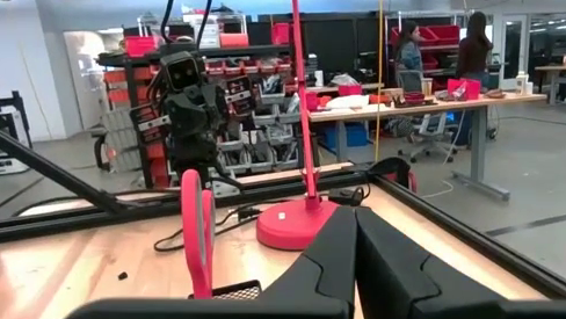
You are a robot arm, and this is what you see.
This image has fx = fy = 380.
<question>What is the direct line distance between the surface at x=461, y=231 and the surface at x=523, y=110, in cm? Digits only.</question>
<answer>604.2</answer>
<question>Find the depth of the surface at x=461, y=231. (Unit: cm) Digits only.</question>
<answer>51.6</answer>
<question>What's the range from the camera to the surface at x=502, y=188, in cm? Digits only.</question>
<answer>278.9</answer>
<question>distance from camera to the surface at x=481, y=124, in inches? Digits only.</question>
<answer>106.3</answer>
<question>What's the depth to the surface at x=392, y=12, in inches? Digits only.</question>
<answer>192.9</answer>
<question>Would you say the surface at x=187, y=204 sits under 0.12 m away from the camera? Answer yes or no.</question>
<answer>No.</answer>
